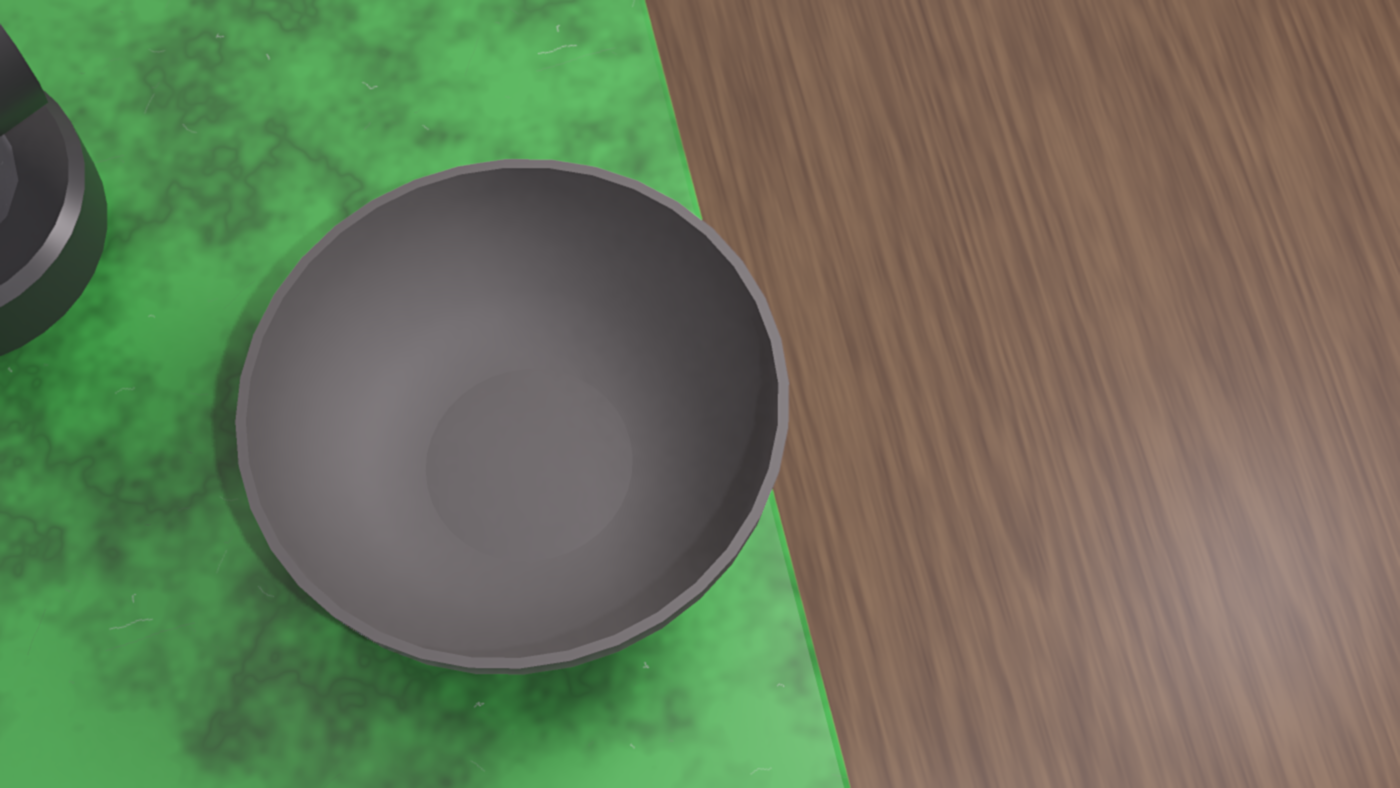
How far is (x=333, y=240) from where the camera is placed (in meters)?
0.71

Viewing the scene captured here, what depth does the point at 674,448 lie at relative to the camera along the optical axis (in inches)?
28.87

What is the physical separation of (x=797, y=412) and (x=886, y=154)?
218 mm

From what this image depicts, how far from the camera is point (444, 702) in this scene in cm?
71.0

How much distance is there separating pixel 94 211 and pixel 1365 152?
47.66 inches

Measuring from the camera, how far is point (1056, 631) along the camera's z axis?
1.62 metres

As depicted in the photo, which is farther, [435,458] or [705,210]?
[705,210]

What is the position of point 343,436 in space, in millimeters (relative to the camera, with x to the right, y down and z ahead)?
(-109, 13, 731)

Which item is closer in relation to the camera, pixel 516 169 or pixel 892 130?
pixel 516 169

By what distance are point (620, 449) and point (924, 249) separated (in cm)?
102.5

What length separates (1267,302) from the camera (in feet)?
5.61

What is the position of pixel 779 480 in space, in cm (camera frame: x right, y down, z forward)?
(5.5, 6.0, 166.9)

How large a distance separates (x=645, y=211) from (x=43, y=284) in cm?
18.9

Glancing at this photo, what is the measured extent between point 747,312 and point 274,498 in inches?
5.88

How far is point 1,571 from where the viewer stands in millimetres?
732

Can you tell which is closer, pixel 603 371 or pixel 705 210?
pixel 603 371

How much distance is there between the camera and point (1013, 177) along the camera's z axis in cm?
175.7

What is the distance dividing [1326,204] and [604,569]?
114.4 cm

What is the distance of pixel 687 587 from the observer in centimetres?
69.0

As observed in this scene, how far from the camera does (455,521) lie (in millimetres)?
729

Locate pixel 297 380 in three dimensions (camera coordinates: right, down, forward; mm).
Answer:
(-121, -4, 722)
